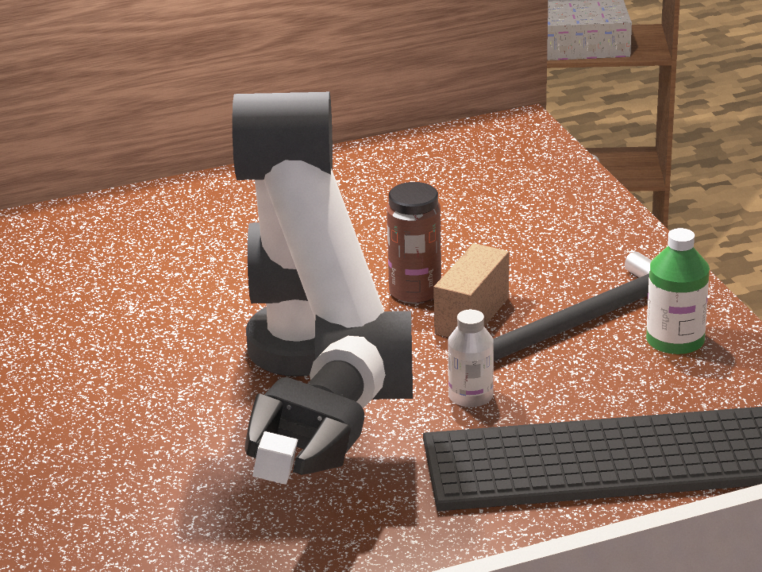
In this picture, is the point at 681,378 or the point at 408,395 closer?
the point at 408,395

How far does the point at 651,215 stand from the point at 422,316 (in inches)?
15.33

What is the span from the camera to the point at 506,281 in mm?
2539

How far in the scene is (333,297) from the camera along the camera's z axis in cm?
220.2

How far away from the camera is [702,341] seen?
245.0 centimetres

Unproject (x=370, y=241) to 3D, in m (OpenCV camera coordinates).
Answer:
(-0.014, -0.058, 2.687)

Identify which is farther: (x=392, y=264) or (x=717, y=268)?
(x=717, y=268)

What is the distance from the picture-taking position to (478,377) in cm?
233.9

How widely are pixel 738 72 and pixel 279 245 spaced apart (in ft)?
10.324

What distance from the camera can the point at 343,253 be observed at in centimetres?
220.7

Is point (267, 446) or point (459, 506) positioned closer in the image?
point (267, 446)

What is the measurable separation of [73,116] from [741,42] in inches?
118.84

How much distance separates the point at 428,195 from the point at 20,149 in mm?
604

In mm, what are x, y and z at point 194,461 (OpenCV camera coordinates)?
(-208, 195, 2281)

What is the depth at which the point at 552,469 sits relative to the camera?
2225mm

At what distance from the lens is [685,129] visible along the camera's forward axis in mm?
5002

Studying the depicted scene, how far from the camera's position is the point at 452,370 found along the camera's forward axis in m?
2.347

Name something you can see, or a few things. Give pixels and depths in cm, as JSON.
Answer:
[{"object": "box", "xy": [471, 287], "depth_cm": 245.2}, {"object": "hammer", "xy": [579, 311], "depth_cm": 248.5}]
